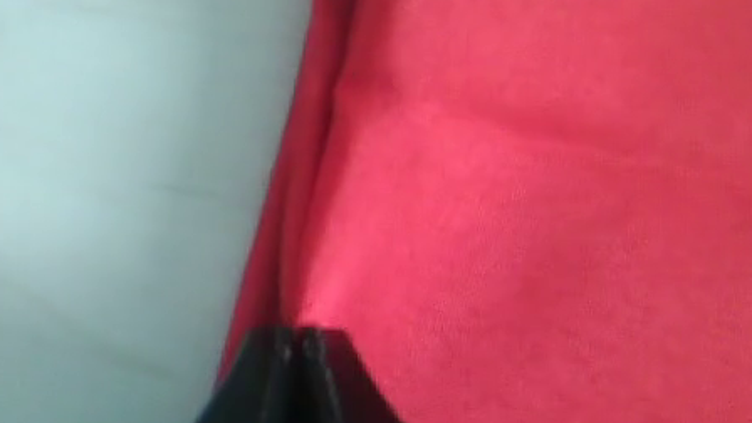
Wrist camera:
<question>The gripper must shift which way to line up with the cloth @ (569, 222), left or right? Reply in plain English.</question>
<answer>From what I can see, right.</answer>
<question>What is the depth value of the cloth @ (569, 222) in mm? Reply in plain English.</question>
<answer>Maybe 138 millimetres.</answer>
